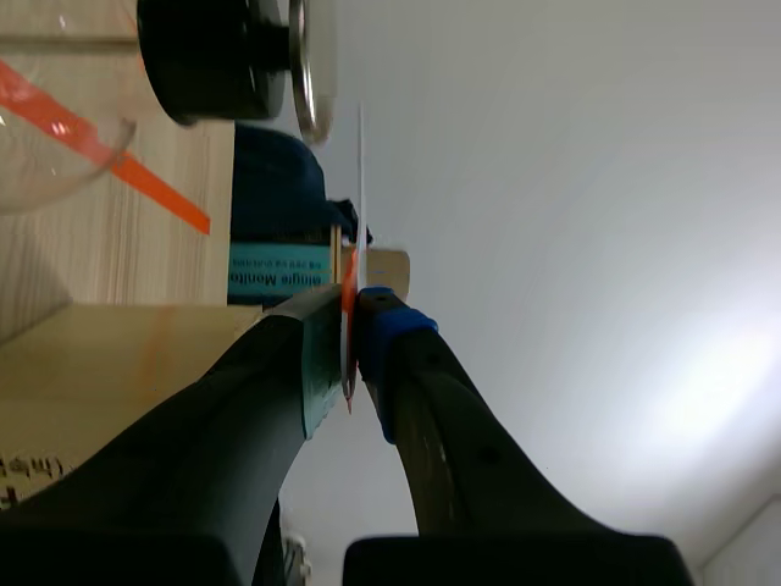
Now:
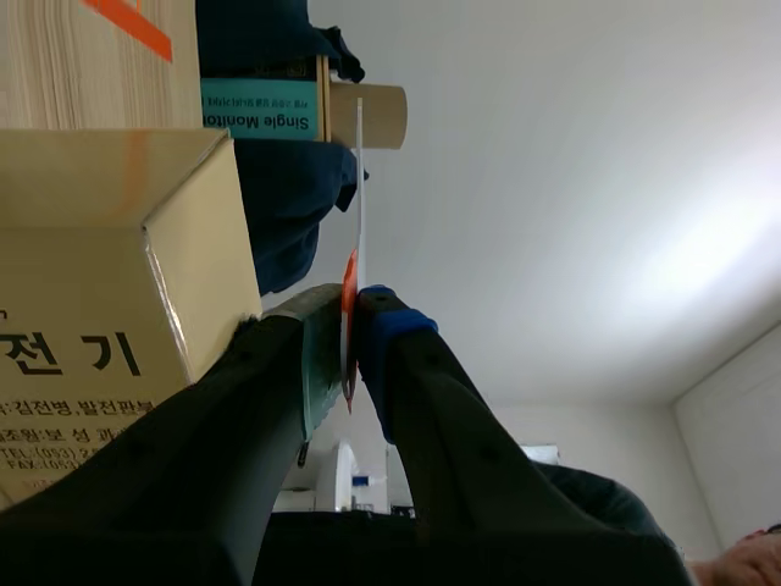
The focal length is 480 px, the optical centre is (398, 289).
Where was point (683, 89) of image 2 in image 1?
[660, 245]
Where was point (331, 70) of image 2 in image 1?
[343, 236]
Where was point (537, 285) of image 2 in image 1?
[541, 428]
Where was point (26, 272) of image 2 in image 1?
[92, 436]
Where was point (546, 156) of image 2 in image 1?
[539, 304]
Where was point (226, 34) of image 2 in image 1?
[254, 209]
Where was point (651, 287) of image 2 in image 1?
[657, 431]
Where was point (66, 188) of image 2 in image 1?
[131, 362]
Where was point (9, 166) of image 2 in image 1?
[84, 341]
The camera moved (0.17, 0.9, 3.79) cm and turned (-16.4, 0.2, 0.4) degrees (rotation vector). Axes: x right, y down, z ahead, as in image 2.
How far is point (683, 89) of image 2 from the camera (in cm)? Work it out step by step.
Match in image 1: (660, 245)
Lens distortion: small
With the camera's turn undone = (660, 245) rotated by (16.4, -0.2, -0.4) degrees = (676, 97)
Parallax in y = 97 - 89 = 8 px, too small to triangulate
Depth by eye ≈ 107.3 cm
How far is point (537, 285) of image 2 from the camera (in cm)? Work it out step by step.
Match in image 1: (541, 428)
Lens distortion: small
With the camera's turn undone = (541, 428) rotated by (16.4, -0.2, -0.4) degrees = (534, 286)
Parallax in x = 534 - 537 = -3 px, too small to triangulate
Depth by eye ≈ 168.0 cm
